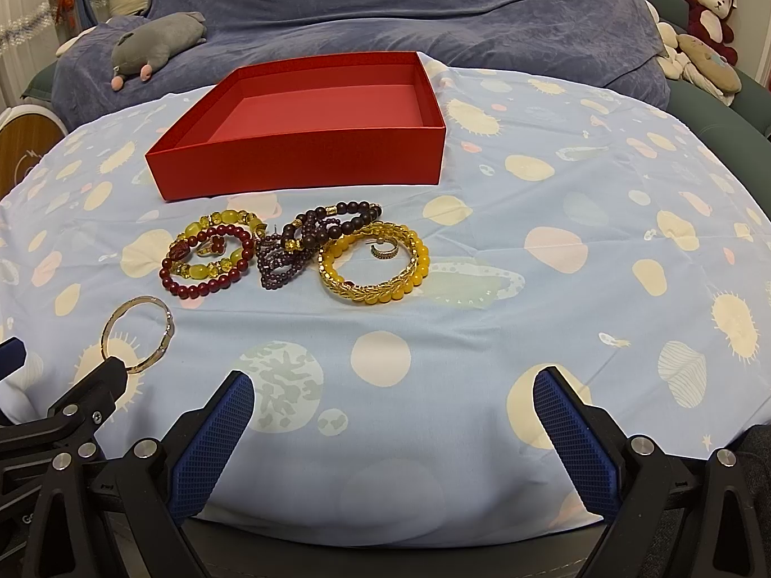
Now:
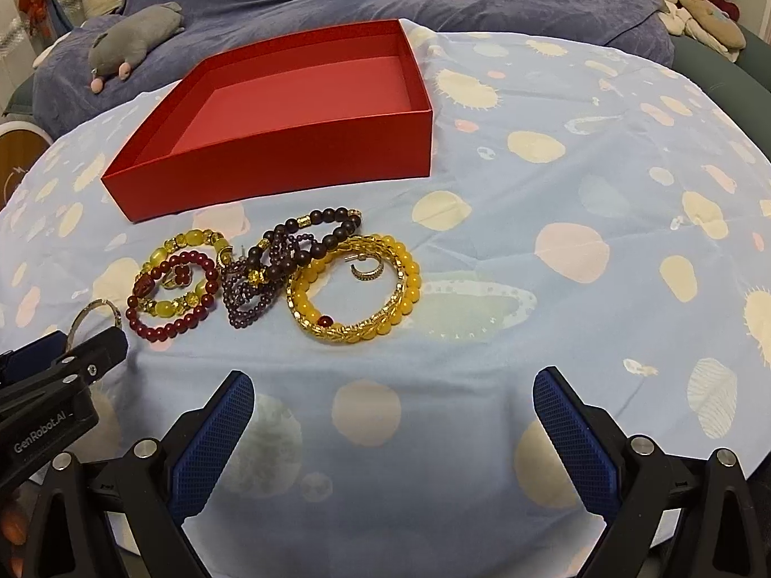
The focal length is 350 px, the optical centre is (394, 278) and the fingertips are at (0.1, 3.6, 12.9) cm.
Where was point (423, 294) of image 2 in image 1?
[431, 272]
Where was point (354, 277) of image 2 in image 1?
[373, 256]
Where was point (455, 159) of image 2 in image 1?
[460, 173]
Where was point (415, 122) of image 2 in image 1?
[430, 137]
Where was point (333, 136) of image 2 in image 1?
[357, 144]
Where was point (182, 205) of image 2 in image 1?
[216, 190]
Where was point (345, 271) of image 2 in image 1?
[366, 251]
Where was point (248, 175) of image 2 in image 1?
[278, 170]
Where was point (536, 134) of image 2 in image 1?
[531, 158]
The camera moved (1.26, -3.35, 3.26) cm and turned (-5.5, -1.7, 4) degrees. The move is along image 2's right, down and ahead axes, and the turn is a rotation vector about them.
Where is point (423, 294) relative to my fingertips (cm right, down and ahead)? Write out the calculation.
In image 1: (431, 272)
Lens distortion: small
Corrected for the turn = (431, 272) rotated by (5.5, 1.7, -4) degrees = (440, 235)
Disparity in y = 235 - 294 = -59 px
Pixels from centre = 235 - 278 = -43 px
Depth = (focal length × move down - pixels from centre × move ahead) / disparity = (350 × (-3.35) - (-43) × 3.26) / (-59) = (-1172.5 - (-140.18)) / (-59) = -1032.32 / (-59) = 17.5 cm
Right of the camera = (x - centre x) × depth / focal length = (423 - 394) × 17.5 / 350 = 1.4 cm
Down from the camera = (y - centre y) × depth / focal length = (294 - 278) × 17.5 / 350 = 0.8 cm
Offset = (right, down, depth) - fingertips = (1.4, 0.8, 17.5) - (0.1, 3.6, 12.9) = (1.3, -2.8, 4.6) cm
Between the fingers? no
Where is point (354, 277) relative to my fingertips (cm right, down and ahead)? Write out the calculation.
In image 1: (373, 256)
Lens distortion: small
Corrected for the turn = (373, 256) rotated by (5.5, 1.7, -4) degrees = (381, 223)
Disparity in y = 223 - 277 = -54 px
Pixels from centre = 223 - 278 = -55 px
Depth = (focal length × move down - pixels from centre × move ahead) / disparity = (350 × (-3.35) - (-55) × 3.26) / (-54) = (-1172.5 - (-179.3)) / (-54) = -993.2 / (-54) = 18.4 cm
Right of the camera = (x - centre x) × depth / focal length = (354 - 394) × 18.4 / 350 = -2.1 cm
Down from the camera = (y - centre y) × depth / focal length = (277 - 278) × 18.4 / 350 = -0.1 cm
Offset = (right, down, depth) - fingertips = (-2.1, -0.1, 18.4) - (0.1, 3.6, 12.9) = (-2.2, -3.7, 5.5) cm
Between the fingers? no
